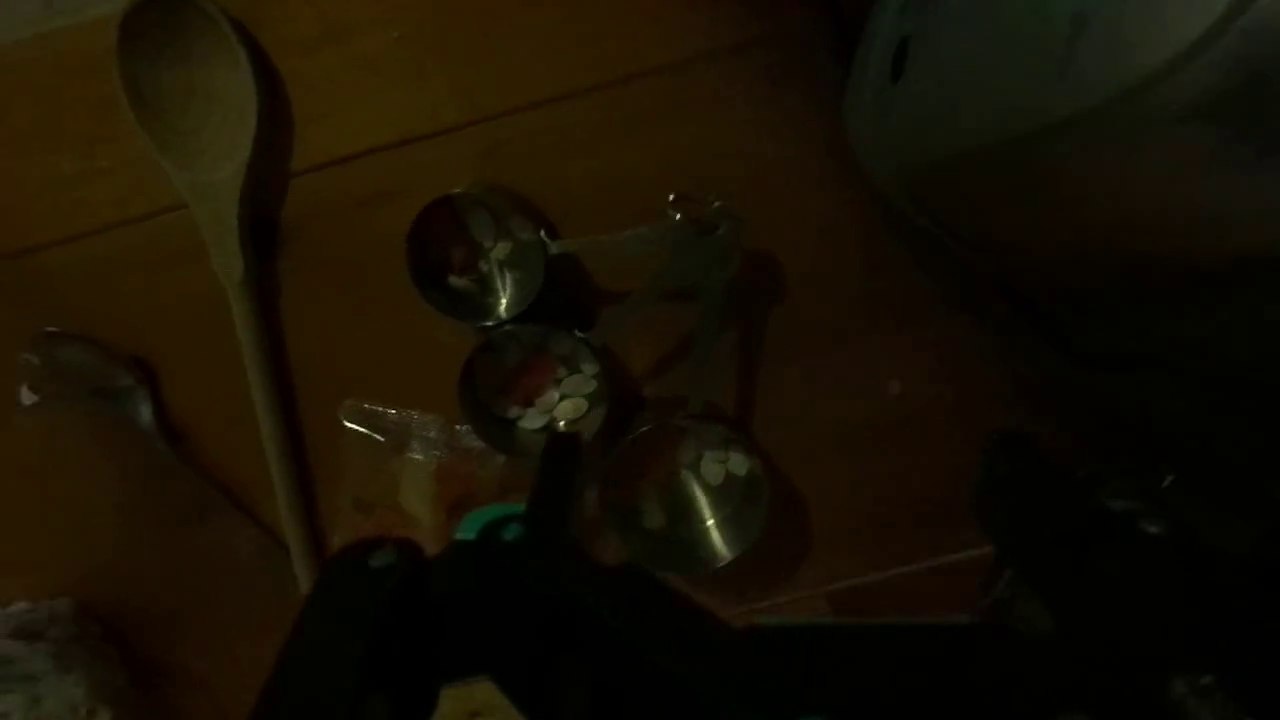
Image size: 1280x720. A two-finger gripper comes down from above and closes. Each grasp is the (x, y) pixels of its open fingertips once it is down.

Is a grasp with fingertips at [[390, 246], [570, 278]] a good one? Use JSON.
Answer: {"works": true}

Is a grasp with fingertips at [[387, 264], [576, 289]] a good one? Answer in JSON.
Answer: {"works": true}

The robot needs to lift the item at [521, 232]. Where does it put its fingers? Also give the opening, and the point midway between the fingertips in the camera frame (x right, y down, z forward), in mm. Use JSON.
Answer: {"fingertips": [[393, 252], [577, 304]], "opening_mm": 88, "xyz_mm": [-74, -40, 347]}

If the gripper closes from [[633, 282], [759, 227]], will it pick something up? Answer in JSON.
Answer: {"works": true}

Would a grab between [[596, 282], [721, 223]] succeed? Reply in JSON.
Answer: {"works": false, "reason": "finger_hits_object"}

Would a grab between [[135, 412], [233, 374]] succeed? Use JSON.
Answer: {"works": false, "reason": "slips"}

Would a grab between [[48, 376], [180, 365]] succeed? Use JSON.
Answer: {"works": true}

